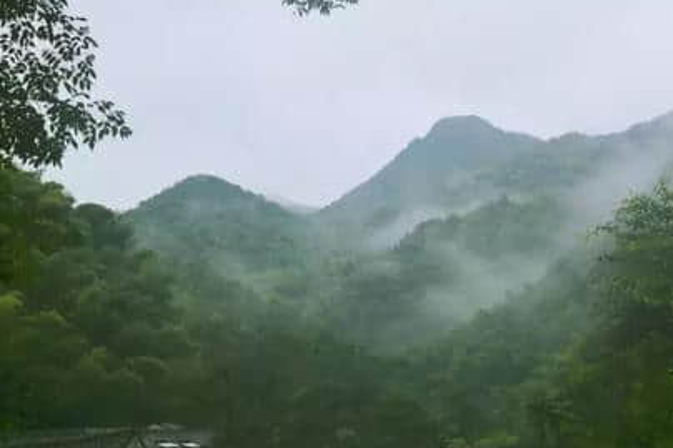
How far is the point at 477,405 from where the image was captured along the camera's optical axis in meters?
41.3

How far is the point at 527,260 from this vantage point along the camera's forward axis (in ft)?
192

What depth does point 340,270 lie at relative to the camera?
59.6 meters

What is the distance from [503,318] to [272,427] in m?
13.0

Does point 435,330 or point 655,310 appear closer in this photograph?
point 655,310

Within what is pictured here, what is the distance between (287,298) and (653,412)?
54.4 meters

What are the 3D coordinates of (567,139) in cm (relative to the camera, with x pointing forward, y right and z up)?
(6991, 1497, 551)

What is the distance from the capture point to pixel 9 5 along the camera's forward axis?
6.63 metres

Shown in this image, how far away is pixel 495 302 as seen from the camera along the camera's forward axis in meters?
52.1

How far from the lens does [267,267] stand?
209ft

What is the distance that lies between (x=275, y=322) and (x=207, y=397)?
10.2 metres

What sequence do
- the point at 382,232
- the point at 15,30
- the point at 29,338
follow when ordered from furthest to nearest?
the point at 382,232
the point at 29,338
the point at 15,30

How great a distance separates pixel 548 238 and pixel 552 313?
48.3 feet

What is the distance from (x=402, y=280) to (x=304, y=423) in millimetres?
20189

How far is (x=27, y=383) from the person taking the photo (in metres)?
34.9

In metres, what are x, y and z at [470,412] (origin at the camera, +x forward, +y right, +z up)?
(41.12, 5.07, -7.12)

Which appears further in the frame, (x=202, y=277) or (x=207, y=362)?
(x=202, y=277)

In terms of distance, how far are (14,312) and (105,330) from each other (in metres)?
4.04

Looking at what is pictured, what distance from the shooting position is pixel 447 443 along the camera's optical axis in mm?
38292

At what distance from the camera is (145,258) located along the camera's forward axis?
45060 millimetres

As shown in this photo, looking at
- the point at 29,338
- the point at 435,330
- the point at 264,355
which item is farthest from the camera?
the point at 435,330

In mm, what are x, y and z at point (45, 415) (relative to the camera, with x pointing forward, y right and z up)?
(35333, -9216, -6083)

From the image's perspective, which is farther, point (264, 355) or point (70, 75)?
point (264, 355)
